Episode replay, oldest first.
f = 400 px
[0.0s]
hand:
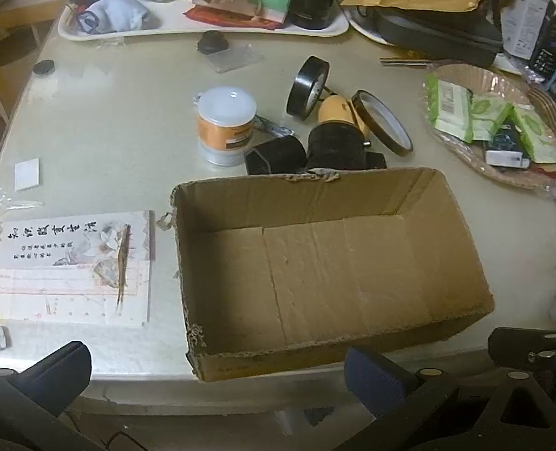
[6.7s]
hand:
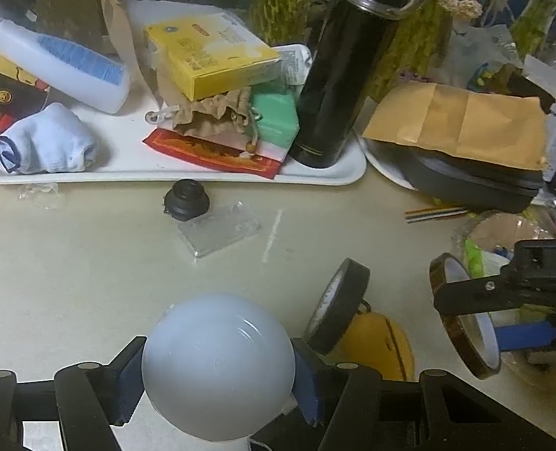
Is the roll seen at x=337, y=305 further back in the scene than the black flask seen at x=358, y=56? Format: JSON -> {"estimate": false}
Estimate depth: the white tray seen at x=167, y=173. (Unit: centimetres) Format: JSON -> {"estimate_cm": 36.3}
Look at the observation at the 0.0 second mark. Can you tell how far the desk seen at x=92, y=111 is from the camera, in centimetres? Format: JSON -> {"estimate_cm": 41.5}
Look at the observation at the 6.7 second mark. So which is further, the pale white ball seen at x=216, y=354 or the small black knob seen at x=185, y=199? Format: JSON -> {"estimate": "small black knob"}
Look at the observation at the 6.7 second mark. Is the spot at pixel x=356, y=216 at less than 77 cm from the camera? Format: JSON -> {"estimate": true}
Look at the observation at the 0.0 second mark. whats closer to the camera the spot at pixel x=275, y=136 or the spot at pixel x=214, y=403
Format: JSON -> {"estimate": "spot at pixel x=214, y=403"}
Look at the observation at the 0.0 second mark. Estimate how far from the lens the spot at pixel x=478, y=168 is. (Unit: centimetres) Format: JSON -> {"estimate_cm": 44.5}
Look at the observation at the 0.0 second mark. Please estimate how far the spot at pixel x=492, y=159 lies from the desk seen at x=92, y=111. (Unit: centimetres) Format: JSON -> {"estimate_cm": 48.0}
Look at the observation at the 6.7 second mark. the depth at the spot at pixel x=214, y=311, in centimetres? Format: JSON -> {"estimate_cm": 12.9}
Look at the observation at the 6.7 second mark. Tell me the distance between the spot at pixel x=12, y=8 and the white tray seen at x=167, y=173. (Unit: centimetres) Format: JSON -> {"estimate_cm": 48.1}
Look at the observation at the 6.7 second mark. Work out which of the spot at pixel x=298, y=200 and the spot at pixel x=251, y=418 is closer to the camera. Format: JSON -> {"estimate": "spot at pixel x=251, y=418"}
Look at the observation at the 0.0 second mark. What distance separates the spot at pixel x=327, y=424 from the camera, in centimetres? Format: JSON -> {"estimate_cm": 58.5}
